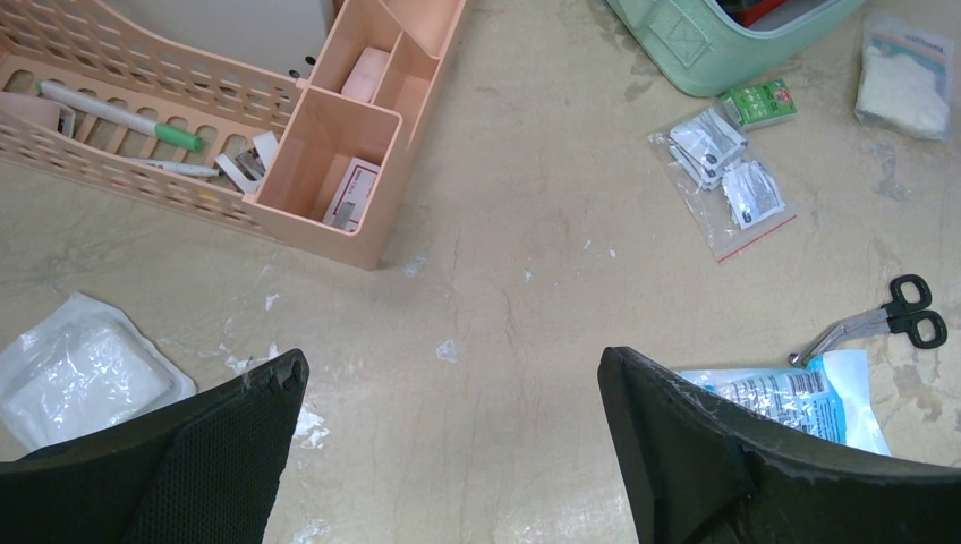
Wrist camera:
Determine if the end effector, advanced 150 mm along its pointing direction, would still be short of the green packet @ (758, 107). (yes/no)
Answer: yes
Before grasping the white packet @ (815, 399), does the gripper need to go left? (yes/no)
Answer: no
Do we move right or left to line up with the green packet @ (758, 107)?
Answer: Pretty sure it's right.
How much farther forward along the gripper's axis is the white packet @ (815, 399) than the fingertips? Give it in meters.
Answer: Around 0.091 m to go.
